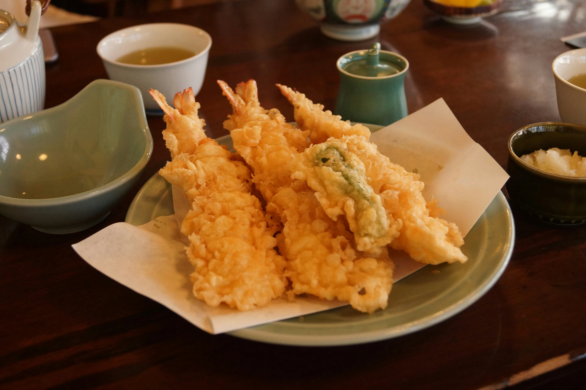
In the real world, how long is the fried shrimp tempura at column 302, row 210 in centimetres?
Approximately 16.6 centimetres.

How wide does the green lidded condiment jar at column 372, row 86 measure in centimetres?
Approximately 5.1 centimetres.

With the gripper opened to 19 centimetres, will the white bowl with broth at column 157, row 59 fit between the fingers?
Yep.

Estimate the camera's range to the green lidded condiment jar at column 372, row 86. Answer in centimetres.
Approximately 47.2 centimetres.

